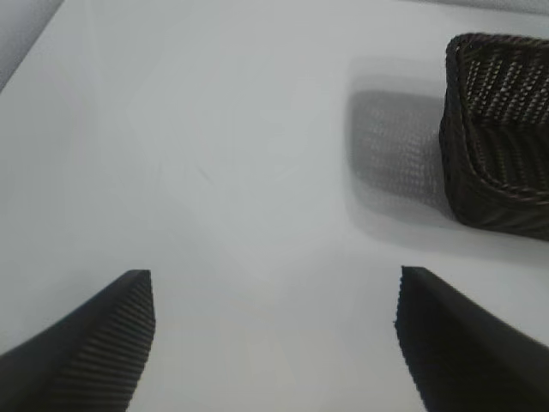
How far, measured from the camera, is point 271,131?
480 mm

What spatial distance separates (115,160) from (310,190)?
0.20m

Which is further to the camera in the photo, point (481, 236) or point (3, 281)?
point (481, 236)

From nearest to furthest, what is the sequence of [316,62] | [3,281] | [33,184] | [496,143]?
1. [3,281]
2. [33,184]
3. [496,143]
4. [316,62]

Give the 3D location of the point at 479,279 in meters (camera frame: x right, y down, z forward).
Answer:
(0.177, 0.074, 0.393)

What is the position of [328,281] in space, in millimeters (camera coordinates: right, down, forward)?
(42, 74, 380)

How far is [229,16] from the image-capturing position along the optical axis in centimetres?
59.6

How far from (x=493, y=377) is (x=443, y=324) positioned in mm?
20

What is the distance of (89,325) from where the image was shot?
87 millimetres

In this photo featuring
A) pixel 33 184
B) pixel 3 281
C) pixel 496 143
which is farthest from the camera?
pixel 496 143

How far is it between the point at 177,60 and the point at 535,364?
525 millimetres

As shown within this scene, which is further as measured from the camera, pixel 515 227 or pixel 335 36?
pixel 335 36

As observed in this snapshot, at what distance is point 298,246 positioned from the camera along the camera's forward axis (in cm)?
39.7

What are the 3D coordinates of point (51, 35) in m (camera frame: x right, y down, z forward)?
(-0.278, -0.194, 0.543)

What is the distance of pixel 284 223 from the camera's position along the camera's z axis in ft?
1.35

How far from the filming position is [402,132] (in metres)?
0.49

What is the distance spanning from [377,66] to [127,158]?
324mm

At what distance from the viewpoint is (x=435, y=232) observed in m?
0.42

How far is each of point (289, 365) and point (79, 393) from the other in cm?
27.8

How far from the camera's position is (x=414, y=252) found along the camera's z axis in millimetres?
404

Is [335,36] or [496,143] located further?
[335,36]

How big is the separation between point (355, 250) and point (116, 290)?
317 millimetres

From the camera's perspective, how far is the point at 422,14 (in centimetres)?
63.7
